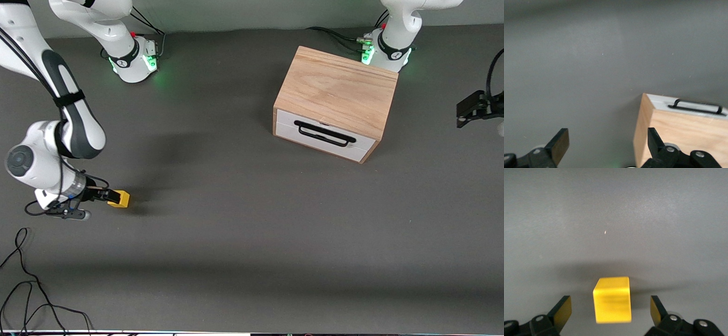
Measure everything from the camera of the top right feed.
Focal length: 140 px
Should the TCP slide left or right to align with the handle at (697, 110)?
right
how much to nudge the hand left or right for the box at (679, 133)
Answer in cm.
right: 20.9 cm
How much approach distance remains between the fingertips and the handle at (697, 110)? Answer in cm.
30.7 cm
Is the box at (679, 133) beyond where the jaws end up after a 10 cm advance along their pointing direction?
yes
